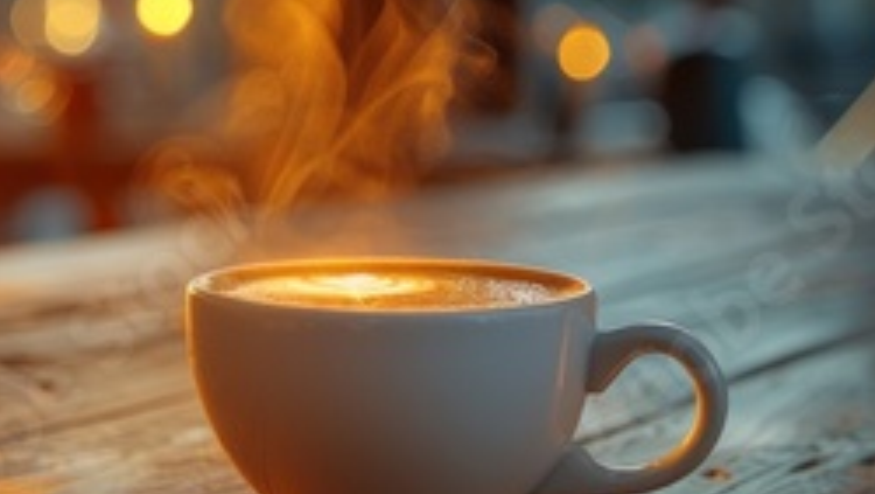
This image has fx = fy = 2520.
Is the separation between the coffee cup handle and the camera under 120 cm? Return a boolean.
true

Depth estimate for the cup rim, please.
Close to 62.1 cm.

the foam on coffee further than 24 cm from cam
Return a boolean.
true

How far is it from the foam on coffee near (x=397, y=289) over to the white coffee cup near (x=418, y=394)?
5.1 cm or so.

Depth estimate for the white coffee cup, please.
The white coffee cup sits about 54.8 cm away.

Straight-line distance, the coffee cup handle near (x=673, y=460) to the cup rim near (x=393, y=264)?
Just about 8.8 cm.

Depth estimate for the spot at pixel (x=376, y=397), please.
Looks like 55.0 cm.

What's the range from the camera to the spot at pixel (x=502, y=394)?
It's 55.1 cm away.

